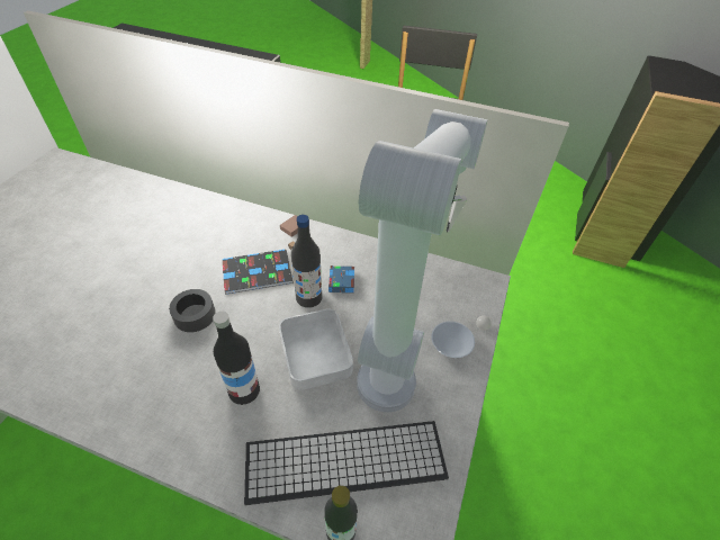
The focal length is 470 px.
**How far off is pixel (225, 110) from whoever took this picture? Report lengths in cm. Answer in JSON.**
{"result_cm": 156.1}

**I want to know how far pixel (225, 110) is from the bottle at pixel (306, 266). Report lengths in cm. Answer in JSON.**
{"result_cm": 70.3}

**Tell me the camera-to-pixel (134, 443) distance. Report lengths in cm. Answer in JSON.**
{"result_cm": 105.8}

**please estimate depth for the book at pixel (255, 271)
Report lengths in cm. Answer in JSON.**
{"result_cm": 139.7}

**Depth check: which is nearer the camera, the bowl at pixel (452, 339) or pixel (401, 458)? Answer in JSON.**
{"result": "pixel (401, 458)"}

